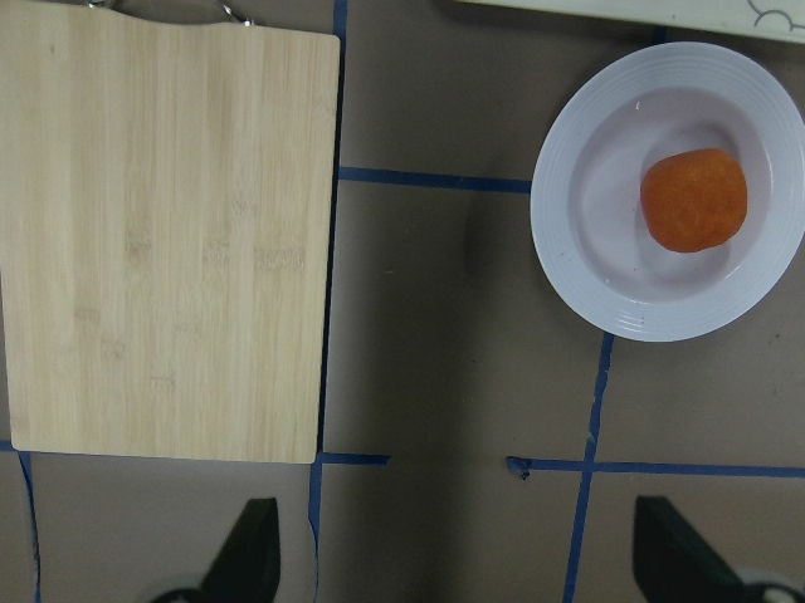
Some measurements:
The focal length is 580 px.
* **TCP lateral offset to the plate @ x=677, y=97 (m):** 0.191 to the right
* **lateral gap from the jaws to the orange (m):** 0.192 to the right
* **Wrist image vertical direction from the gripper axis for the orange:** up
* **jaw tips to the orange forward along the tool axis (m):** 0.262
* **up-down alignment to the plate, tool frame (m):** 0.182 up
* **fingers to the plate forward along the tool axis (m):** 0.295
